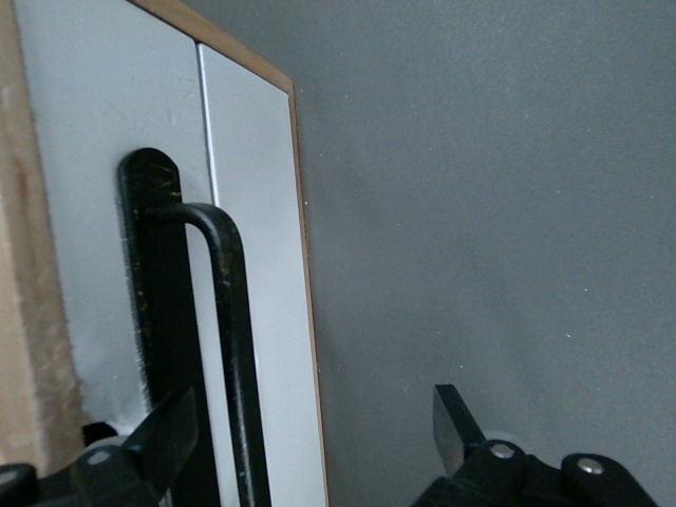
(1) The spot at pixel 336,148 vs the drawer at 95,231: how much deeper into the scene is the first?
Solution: 6.5 in
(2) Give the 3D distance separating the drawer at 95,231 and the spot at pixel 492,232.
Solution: 9.1 in
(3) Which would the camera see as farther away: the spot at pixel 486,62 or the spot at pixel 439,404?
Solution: The spot at pixel 486,62
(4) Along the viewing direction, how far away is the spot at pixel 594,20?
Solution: 9.5 in
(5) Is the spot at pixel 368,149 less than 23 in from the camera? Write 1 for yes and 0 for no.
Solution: 1
